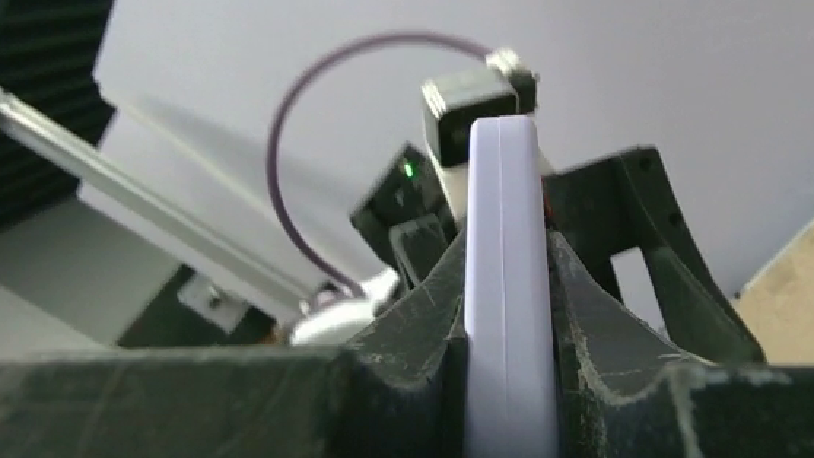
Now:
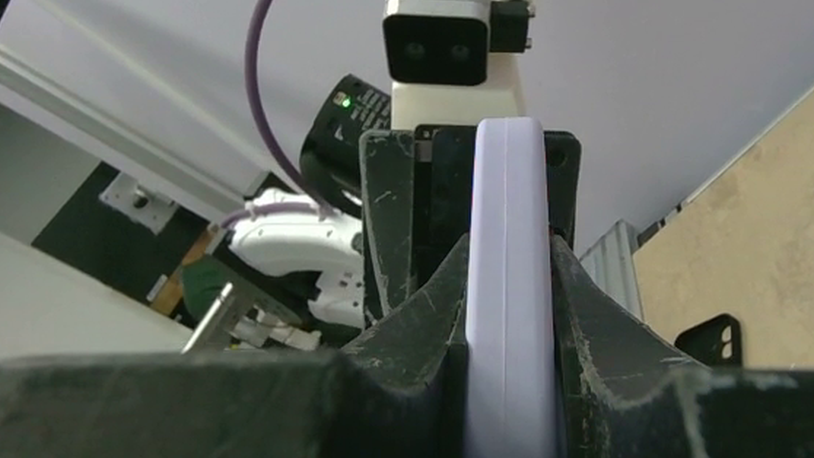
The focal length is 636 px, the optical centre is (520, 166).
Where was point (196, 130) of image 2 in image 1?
[269, 230]
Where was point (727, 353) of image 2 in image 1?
hidden
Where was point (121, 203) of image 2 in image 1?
[198, 303]
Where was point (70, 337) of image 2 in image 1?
hidden
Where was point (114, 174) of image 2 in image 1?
[190, 274]
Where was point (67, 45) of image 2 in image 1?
[160, 156]
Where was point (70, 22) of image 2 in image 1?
[164, 135]
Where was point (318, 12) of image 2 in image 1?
[382, 116]
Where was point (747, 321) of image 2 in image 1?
hidden
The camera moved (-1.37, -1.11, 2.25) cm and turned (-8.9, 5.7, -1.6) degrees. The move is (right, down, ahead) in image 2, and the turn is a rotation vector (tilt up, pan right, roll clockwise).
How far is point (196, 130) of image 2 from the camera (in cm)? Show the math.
In image 1: (269, 230)
Lens distortion: small
Without the rotation = (269, 230) rotated by (8.9, -5.7, 1.6) degrees = (193, 123)
Shift in y = 123 - 130 = -7 px, too small to triangulate
Estimated depth ~ 96.7 cm
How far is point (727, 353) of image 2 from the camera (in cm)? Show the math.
In image 1: hidden, so can't triangulate
Estimated depth ~ 57.4 cm
